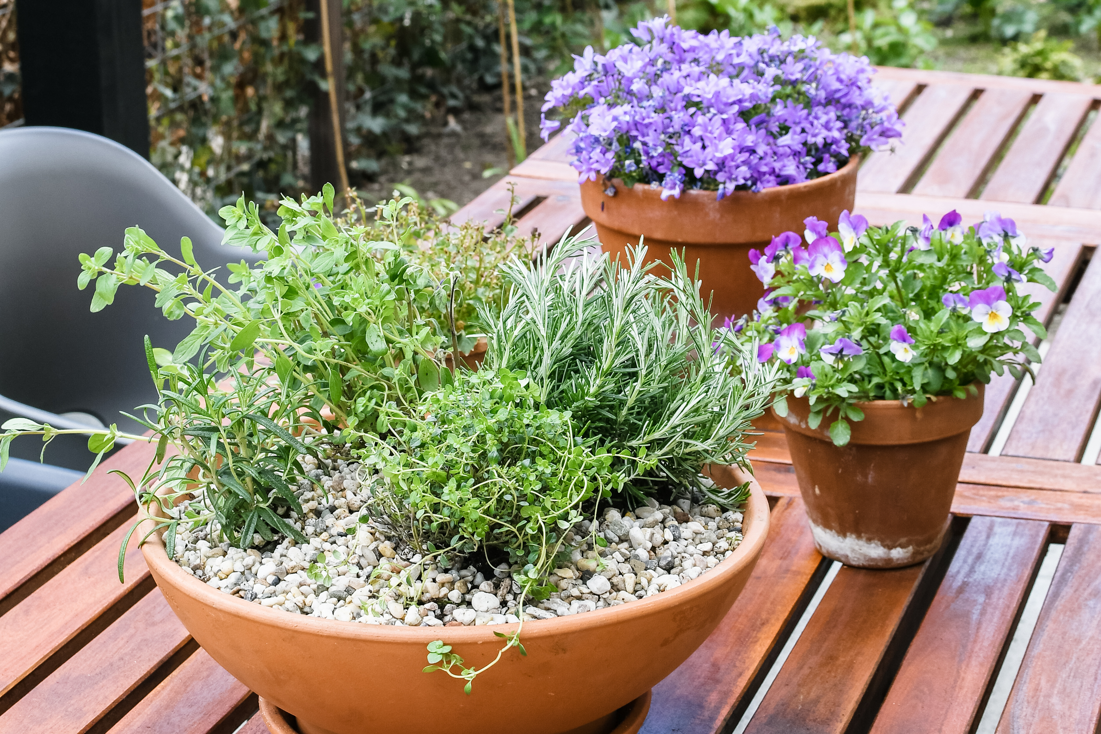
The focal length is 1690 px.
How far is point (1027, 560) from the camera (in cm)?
110.9
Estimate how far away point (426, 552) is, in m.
0.904
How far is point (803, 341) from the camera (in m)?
1.078
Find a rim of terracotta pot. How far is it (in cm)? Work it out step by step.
Location: (471, 632)
Edge pixels: (150, 566), (758, 552)
Size in pixels = sqrt((758 - 150)^2 + (566 - 552)^2) = 608 px
Real size ≈ 31.0 cm
Distance = focal length * real size / size in pixels = 1690 * 31.0 / 608 = 86.2 cm
